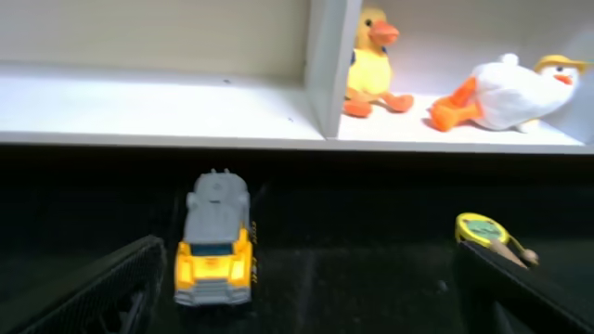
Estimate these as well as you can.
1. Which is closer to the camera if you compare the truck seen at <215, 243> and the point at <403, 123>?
the truck seen at <215, 243>
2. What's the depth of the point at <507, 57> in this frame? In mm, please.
354 mm
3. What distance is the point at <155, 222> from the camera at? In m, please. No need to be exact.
0.32 m
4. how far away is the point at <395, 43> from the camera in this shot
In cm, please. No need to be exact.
40 cm
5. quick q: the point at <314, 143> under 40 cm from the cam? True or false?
true
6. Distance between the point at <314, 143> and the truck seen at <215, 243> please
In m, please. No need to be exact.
0.14 m
